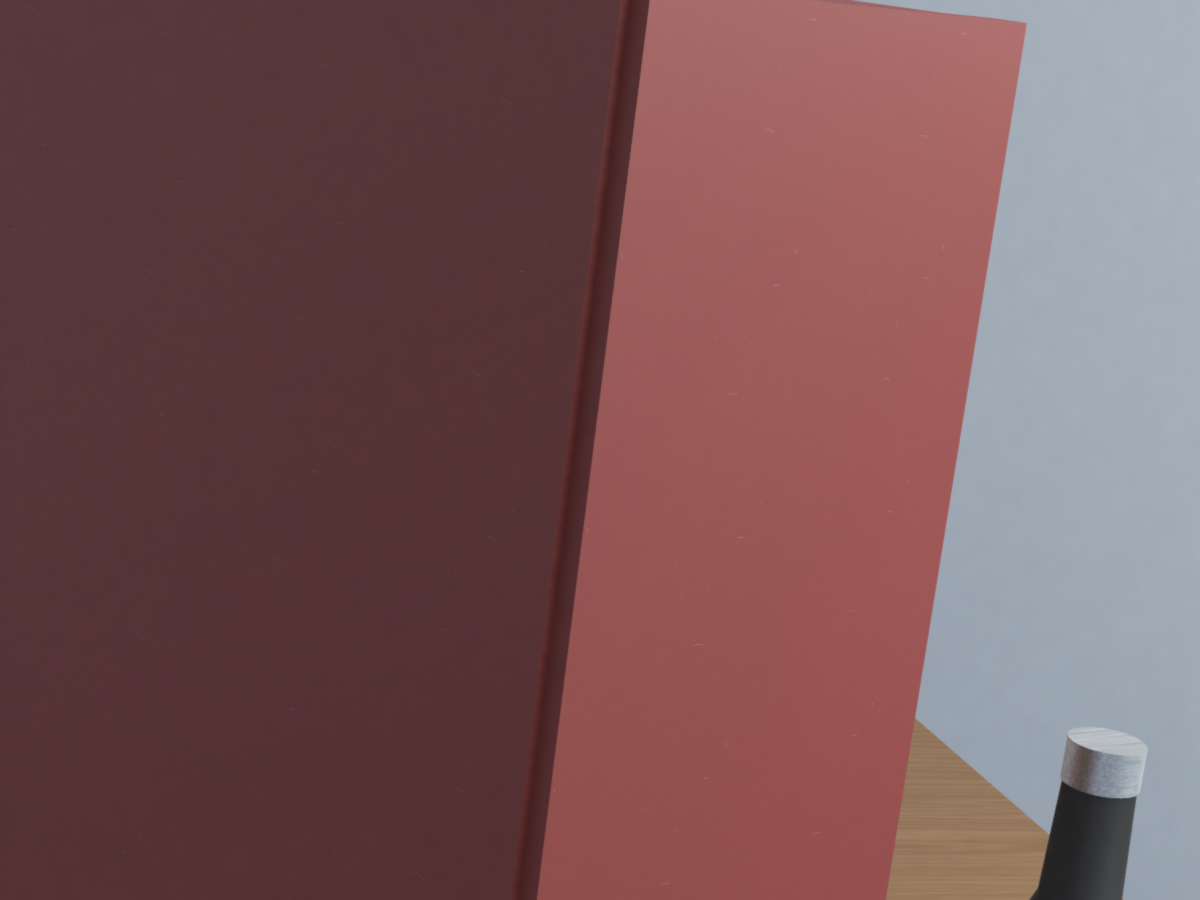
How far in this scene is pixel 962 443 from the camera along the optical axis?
142.48 inches

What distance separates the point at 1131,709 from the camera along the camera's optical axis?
3.51m

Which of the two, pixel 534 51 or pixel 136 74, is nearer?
pixel 534 51

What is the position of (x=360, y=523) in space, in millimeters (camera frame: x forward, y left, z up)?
(667, 69, -21)

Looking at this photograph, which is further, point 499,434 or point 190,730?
point 190,730

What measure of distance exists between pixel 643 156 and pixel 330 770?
0.698 ft

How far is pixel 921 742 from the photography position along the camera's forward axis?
1778mm

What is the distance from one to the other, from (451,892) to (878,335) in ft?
0.68

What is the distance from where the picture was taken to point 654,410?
0.62 m

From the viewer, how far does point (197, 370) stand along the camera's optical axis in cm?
71.2

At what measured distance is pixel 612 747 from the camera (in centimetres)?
64.4

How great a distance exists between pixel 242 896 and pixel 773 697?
0.18m

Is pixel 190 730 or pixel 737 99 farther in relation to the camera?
pixel 190 730

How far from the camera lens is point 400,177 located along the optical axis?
644mm

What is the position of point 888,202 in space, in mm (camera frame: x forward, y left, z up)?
(679, -85, 73)

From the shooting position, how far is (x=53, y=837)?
0.79 meters

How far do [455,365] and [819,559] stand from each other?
0.442 feet

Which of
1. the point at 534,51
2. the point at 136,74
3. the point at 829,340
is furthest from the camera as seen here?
the point at 136,74

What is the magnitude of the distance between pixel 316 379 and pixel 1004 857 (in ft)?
3.30

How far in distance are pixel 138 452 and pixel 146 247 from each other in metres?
0.07

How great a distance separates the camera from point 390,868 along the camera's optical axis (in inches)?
26.38

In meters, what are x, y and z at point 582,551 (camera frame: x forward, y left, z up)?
(0.614, 0.005, -0.027)

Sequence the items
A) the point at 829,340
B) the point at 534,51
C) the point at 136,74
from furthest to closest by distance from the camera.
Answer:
the point at 136,74, the point at 829,340, the point at 534,51
